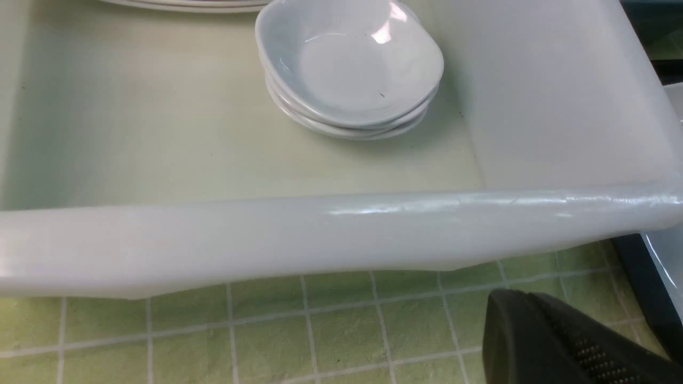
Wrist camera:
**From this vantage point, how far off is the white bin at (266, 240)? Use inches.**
7.1 inches

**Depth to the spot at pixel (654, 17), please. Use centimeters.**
42.7 centimeters

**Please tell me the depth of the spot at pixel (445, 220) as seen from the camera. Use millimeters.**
198 millimeters

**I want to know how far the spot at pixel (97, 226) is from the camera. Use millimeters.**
171 millimeters

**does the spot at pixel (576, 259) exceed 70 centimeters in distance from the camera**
Nope

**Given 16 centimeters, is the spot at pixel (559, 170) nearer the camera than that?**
Nope

